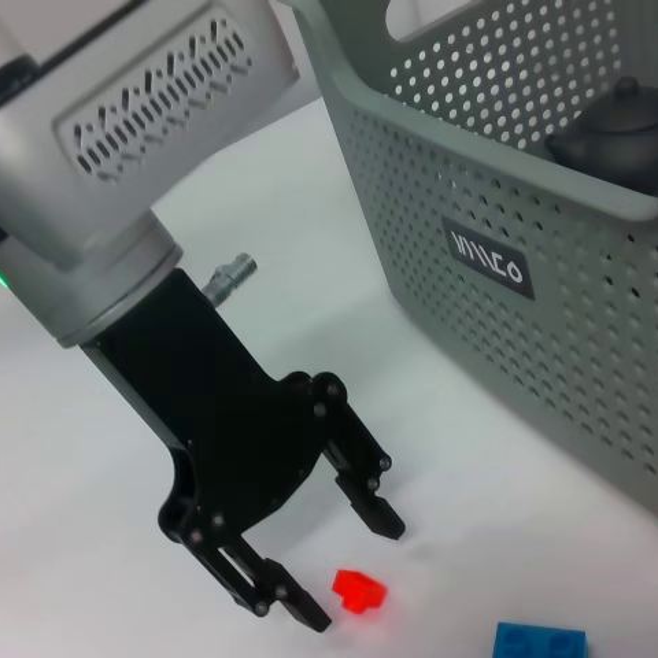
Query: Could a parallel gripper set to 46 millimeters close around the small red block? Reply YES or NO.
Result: YES.
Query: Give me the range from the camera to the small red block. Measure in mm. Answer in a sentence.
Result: The small red block appears at a camera distance of 347 millimeters.
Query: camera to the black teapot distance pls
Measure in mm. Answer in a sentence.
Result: In camera coordinates, the black teapot has a depth of 468 millimeters.
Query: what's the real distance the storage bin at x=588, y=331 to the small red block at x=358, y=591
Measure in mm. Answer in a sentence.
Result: As the crow flies, the storage bin to the small red block is 143 millimeters.
